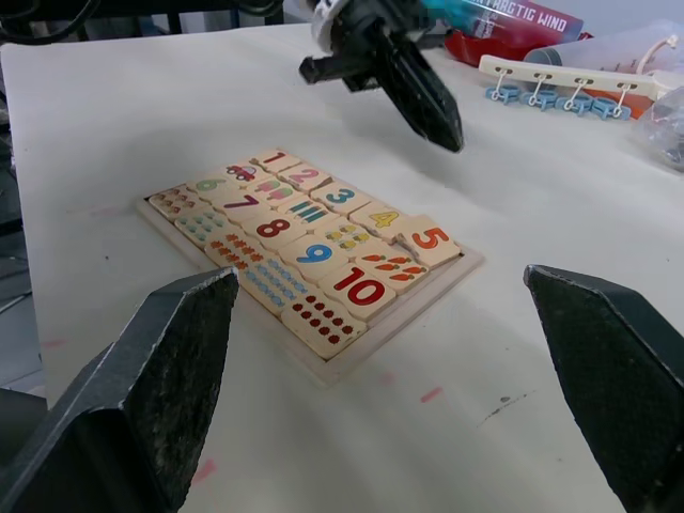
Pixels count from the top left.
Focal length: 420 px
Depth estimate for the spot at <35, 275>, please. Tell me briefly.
Roughly 229 millimetres.
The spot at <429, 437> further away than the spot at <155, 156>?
No
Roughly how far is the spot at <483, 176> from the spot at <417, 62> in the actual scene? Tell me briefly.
I'd say 103 millimetres.
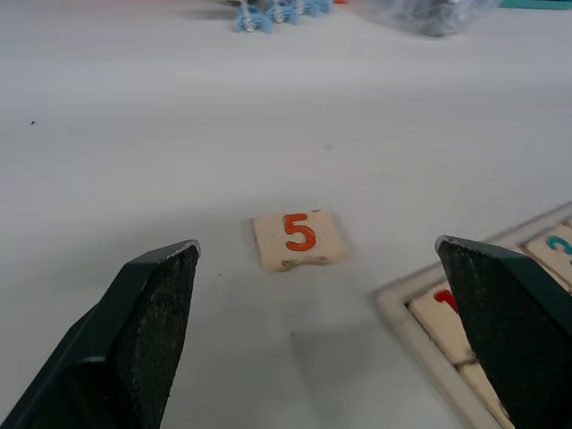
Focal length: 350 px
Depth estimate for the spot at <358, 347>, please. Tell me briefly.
Roughly 130 millimetres.
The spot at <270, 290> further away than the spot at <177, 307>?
Yes
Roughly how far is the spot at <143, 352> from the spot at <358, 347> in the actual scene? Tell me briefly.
I'd say 87 millimetres.
